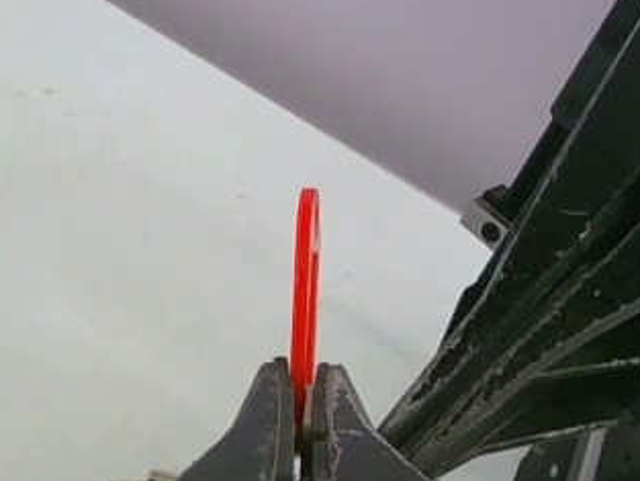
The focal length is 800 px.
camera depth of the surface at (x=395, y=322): 23.9 inches
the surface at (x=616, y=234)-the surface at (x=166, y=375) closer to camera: the surface at (x=616, y=234)
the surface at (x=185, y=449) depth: 17.8 inches
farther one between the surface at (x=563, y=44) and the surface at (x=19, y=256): the surface at (x=563, y=44)
